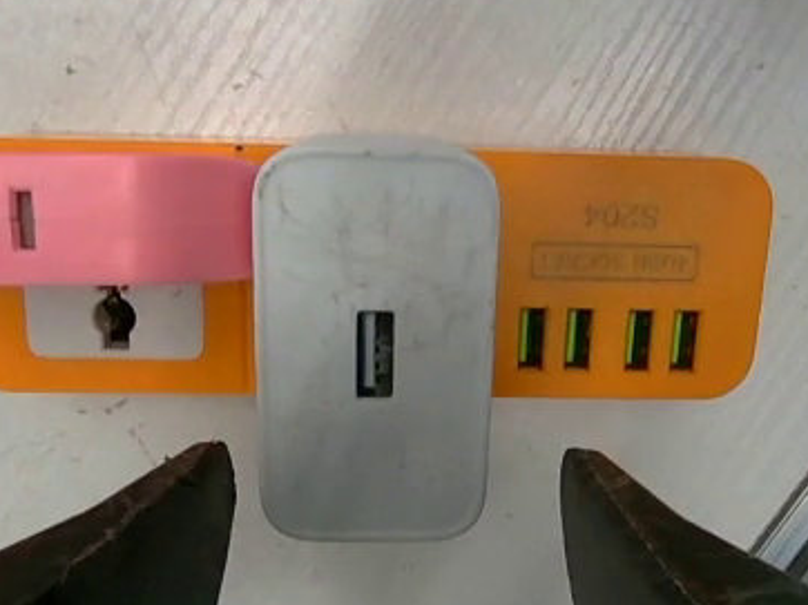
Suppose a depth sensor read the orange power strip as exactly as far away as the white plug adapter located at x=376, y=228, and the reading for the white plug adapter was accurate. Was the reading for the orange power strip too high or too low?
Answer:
too low
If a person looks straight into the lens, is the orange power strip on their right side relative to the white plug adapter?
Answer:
no
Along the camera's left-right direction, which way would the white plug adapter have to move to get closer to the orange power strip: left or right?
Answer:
right
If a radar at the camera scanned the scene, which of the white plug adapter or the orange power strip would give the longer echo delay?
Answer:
the orange power strip
